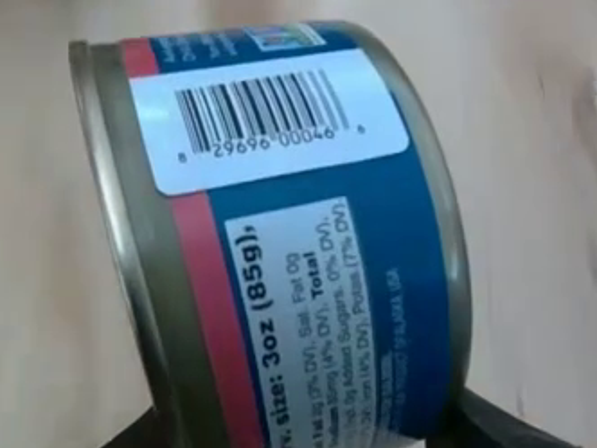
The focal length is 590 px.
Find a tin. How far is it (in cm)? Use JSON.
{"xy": [277, 193], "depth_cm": 6.8}
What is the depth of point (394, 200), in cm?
7.2
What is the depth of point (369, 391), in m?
0.076
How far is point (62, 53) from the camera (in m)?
0.207
